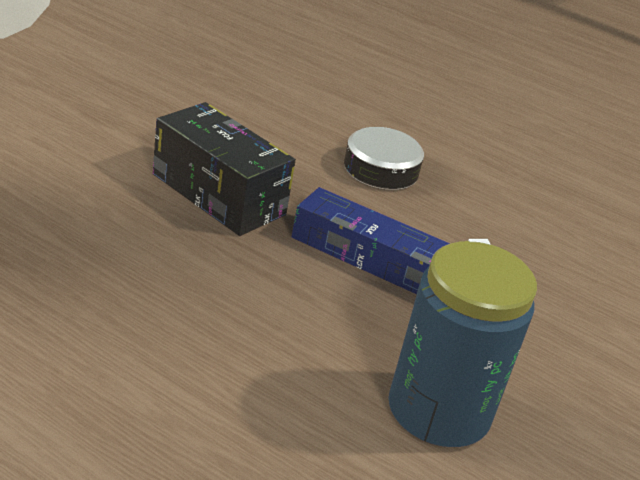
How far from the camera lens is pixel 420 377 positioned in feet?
2.36

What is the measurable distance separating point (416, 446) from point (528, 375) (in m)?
0.14

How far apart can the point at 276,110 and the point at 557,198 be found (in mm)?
344

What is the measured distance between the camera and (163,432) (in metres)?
0.72

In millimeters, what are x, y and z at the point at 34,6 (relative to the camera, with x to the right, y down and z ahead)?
(-224, -183, 754)

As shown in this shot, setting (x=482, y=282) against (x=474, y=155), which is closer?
(x=482, y=282)

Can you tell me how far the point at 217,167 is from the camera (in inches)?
36.07

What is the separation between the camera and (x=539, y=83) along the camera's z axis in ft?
4.38

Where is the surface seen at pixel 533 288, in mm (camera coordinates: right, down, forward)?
(153, 35, 690)

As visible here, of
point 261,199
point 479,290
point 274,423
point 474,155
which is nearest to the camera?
point 479,290

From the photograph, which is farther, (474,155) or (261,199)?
(474,155)

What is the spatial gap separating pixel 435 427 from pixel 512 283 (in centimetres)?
12.9

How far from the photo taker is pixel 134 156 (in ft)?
3.34

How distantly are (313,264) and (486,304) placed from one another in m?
0.28

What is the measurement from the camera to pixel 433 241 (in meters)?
0.91

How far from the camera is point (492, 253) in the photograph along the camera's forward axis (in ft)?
2.35

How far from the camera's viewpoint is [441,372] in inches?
27.69
